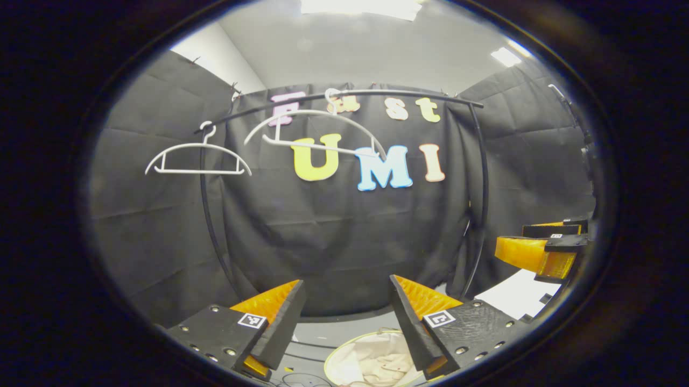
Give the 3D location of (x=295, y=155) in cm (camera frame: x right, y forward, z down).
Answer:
(-30.3, 101.1, -28.8)

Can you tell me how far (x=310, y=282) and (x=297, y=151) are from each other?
95.4cm

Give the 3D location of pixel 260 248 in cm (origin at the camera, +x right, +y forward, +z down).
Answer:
(-53.2, 95.6, 38.1)

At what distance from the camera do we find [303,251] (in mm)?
957

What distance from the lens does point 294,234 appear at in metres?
0.959

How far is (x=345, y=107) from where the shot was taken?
3.546ft

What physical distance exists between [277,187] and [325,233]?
1.396 feet

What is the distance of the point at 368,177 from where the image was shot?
0.985 metres

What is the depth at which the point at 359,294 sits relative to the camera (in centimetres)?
96.4

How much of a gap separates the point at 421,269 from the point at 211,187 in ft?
4.848

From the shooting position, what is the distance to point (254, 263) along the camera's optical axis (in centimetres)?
95.4

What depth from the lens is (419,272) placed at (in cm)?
95.5

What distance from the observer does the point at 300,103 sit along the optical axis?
1.083m

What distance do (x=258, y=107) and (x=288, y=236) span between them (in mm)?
814

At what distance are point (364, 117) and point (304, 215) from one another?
0.824 m

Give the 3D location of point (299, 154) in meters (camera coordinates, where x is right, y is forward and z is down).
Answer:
(-0.279, 1.014, -0.292)

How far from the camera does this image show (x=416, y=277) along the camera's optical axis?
956 millimetres

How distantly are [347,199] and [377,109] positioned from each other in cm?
74.2
